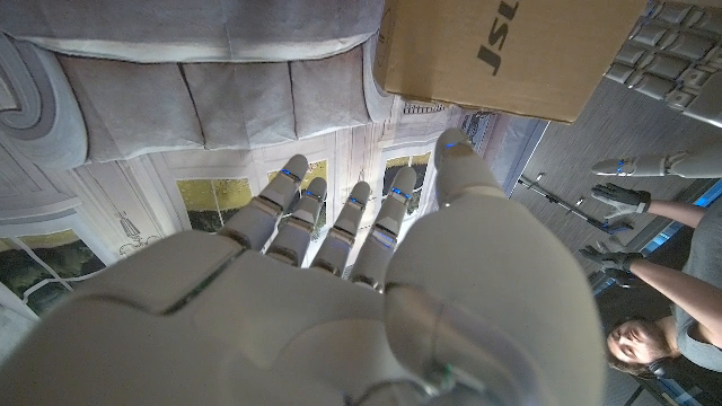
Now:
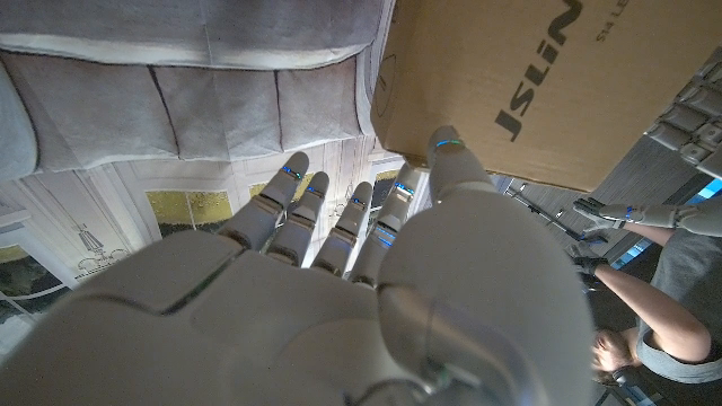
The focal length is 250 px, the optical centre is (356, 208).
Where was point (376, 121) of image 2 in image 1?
[377, 72]
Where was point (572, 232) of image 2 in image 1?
[594, 221]
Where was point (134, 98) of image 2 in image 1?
[166, 94]
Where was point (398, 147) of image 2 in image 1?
[396, 89]
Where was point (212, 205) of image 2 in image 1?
[235, 192]
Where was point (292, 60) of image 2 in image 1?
[304, 51]
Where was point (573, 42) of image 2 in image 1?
out of view
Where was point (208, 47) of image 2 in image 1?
[228, 44]
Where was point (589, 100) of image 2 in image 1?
[558, 30]
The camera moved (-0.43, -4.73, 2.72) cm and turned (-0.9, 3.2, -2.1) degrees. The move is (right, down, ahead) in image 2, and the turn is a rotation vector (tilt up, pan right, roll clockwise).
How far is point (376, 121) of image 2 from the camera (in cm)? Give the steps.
Same point in image 1: (377, 72)
Lens distortion: small, but non-square pixels can throw off triangulation
Depth by eye ≈ 17.2 cm
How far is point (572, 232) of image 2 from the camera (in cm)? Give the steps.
Same point in image 1: (594, 221)
Lens distortion: small
Corrected for the turn = (594, 221) rotated by (0.9, -3.2, 2.1) degrees = (568, 225)
Shift in y = 225 - 232 = -7 px, too small to triangulate
Depth by eye ≈ 167.7 cm
